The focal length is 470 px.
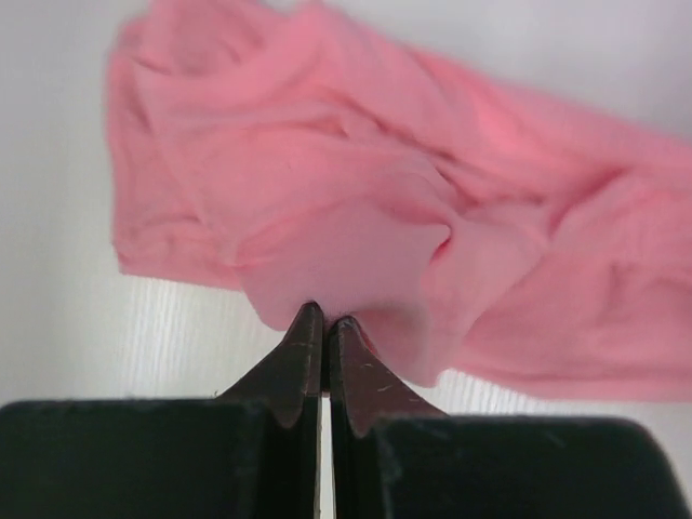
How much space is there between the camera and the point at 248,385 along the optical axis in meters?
0.09

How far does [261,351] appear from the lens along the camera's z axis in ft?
0.93

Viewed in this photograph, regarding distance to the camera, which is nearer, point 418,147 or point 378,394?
point 378,394

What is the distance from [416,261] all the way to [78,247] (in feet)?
0.68

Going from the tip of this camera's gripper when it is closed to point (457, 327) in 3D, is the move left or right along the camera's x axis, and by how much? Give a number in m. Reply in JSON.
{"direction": "right", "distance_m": 0.065}

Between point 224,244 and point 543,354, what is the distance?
18.7 cm

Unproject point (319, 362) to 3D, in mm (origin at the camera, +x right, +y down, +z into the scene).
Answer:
(-6, 22, 99)

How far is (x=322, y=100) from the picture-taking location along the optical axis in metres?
0.26

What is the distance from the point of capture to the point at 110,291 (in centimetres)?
28.2

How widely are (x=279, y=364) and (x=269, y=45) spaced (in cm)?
20.8

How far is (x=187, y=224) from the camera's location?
25.5 cm

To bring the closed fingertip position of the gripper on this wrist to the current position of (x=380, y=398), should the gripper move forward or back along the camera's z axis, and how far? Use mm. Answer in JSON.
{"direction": "back", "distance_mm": 69}

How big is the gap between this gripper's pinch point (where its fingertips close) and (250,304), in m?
0.14

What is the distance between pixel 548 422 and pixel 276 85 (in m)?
0.25

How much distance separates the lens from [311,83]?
253 millimetres

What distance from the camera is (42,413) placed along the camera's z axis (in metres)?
0.03

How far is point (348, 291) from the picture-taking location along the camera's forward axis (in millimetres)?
236

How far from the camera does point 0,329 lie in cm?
28.5

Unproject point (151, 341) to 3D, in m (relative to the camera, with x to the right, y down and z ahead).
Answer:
(-0.121, 0.051, 0.284)

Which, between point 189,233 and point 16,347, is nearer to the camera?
point 189,233

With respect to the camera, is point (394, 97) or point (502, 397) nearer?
point (394, 97)

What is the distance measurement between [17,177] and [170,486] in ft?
1.06

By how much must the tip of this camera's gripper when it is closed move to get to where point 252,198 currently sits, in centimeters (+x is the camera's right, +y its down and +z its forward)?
(-4.4, -5.2, 10.2)

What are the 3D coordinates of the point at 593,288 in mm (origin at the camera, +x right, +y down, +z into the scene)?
(135, 16, 262)

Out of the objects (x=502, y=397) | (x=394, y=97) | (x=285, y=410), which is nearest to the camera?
(x=285, y=410)

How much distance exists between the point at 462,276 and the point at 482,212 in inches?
1.50

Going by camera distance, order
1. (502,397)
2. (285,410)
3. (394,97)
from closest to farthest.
(285,410) → (394,97) → (502,397)
